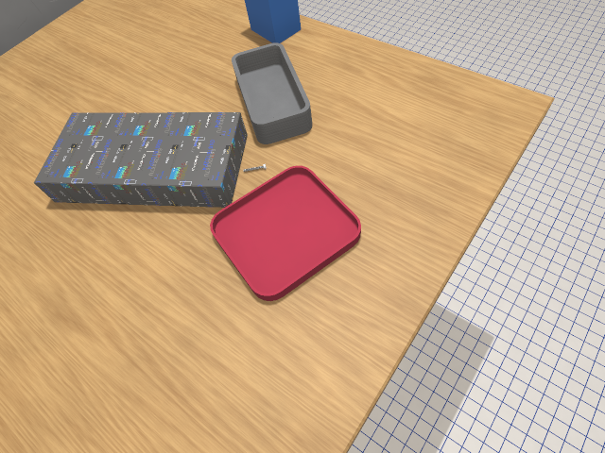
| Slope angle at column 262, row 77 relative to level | 0 deg |
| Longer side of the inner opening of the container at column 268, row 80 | 122 mm |
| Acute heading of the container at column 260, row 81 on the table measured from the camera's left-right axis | 73 deg |
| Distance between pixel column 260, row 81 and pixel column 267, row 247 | 240 mm |
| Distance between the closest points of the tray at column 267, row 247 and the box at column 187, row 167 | 5 mm |
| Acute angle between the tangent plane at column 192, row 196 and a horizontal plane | 90 deg |
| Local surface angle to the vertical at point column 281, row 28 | 0 deg |
